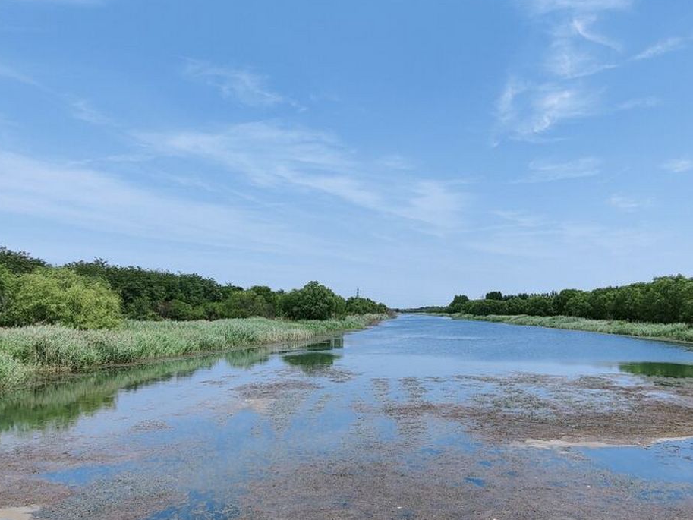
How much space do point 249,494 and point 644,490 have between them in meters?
6.43

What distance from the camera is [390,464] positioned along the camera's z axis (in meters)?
10.5

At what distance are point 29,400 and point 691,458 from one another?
62.9 ft

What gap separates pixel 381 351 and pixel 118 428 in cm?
2925

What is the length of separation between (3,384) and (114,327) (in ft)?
49.0

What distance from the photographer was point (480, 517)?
756 centimetres

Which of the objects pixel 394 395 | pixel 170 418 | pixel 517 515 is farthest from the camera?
pixel 394 395

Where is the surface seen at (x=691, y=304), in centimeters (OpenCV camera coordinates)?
(4221, 566, 6405)

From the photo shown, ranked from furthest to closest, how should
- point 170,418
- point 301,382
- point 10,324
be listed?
point 10,324 > point 301,382 > point 170,418

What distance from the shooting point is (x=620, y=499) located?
811cm

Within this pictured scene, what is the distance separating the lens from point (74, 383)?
23.3 meters

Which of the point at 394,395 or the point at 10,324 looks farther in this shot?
the point at 10,324

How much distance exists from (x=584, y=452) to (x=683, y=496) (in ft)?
9.71

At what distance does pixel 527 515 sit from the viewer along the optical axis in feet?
24.8

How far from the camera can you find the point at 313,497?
8.64 metres

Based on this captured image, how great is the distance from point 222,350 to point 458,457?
107 feet

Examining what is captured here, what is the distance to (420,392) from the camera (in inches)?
803

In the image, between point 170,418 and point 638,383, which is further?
point 638,383

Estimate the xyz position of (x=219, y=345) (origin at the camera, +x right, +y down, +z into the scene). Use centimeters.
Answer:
(-922, 650, 4184)

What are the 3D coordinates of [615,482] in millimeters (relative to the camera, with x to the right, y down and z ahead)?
(4631, 3843, 9007)

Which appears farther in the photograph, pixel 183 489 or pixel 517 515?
pixel 183 489

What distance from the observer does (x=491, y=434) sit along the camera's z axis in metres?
13.0

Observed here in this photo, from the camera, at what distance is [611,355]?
3724cm
